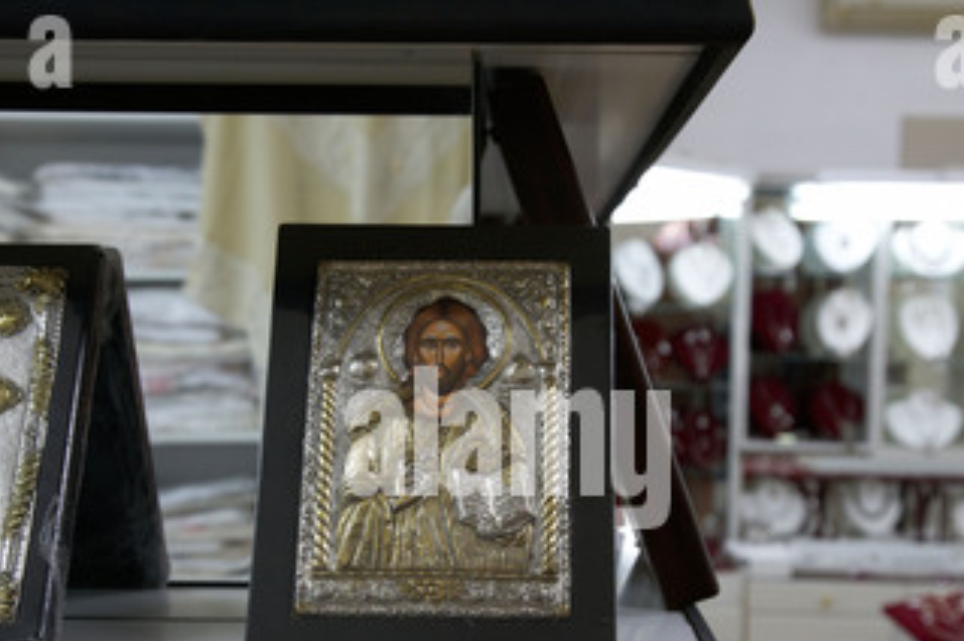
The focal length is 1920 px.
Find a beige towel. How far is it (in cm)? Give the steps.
Pixel: (315, 195)
Opposite edges: (197, 252), (469, 128)
Span in the image = sqrt((469 - 197)**2 + (252 - 128)**2) = 299 px
True span ~ 45.4 cm
Distance = focal length * true span / span in the image = 1920 * 45.4 / 299 = 291.5 cm
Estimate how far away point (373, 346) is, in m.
1.705
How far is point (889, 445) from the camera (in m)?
4.681
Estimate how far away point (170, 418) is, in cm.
331.8
